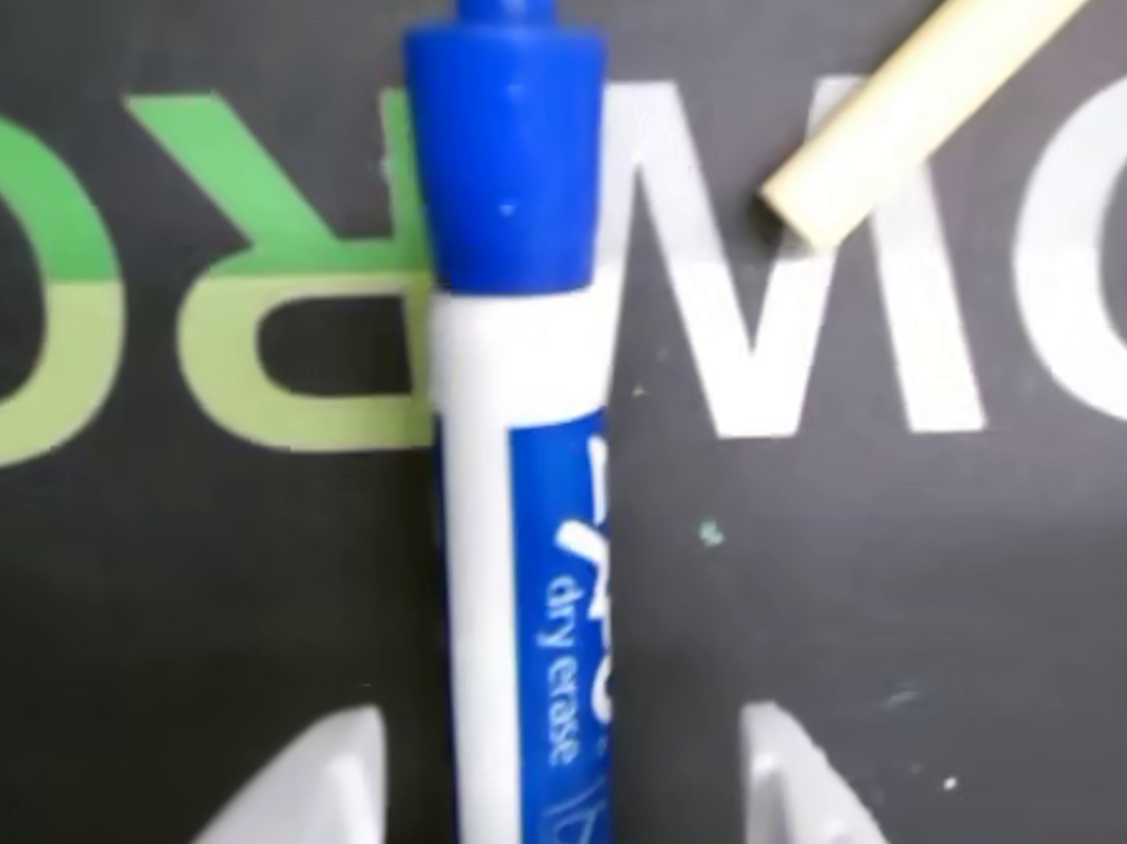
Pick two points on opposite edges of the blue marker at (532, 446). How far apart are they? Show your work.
Real size ≈ 1.5 cm
Endpoints: (438, 448), (604, 446)
Size in pixels = sqrt((604 - 438)^2 + (448 - 446)^2) = 166 px
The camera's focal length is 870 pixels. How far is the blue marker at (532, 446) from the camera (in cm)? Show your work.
Distance from the camera = focal length * real size / size in pixels = 870 * 1.5 / 166 = 7.9 cm
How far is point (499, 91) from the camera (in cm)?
7.1
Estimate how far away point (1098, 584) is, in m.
0.102
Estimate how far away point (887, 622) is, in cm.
10.3
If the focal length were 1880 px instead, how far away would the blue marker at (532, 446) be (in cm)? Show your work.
Distance from the camera = focal length * real size / size in pixels = 1880 * 1.5 / 166 = 17.0 cm
